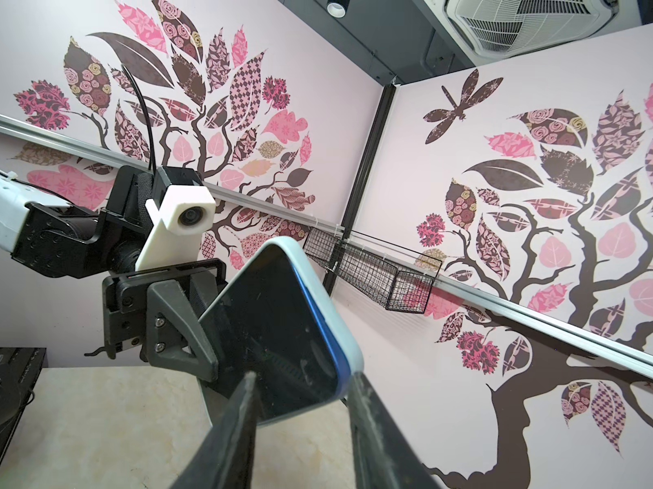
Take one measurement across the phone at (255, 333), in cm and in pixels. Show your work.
Real span ~ 7.5 cm
Edges: (227, 285), (301, 412)
Span in pixels = sqrt((301 - 227)**2 + (412 - 285)**2) = 147 px
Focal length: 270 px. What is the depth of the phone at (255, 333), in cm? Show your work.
Distance from the camera = focal length * real span / span in pixels = 270 * 7.5 / 147 = 13.8 cm
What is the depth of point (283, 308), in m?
0.132
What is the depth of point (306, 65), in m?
0.806
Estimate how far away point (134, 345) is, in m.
0.233
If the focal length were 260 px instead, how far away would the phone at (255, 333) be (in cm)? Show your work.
Distance from the camera = focal length * real span / span in pixels = 260 * 7.5 / 147 = 13.3 cm
